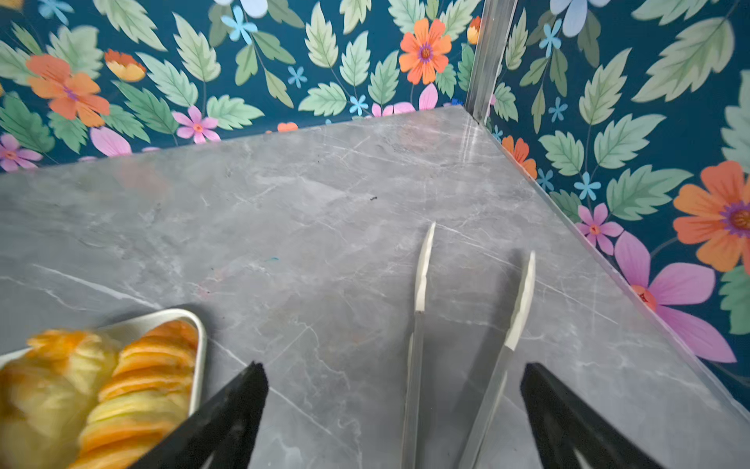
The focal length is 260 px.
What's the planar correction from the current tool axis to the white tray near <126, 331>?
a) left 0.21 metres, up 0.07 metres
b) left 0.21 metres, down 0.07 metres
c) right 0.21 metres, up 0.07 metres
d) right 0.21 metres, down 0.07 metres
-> b
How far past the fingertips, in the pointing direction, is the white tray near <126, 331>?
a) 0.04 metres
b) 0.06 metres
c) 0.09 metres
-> c
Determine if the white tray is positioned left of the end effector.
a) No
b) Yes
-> b
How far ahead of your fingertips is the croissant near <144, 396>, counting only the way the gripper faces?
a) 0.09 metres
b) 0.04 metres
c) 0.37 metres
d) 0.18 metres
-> b
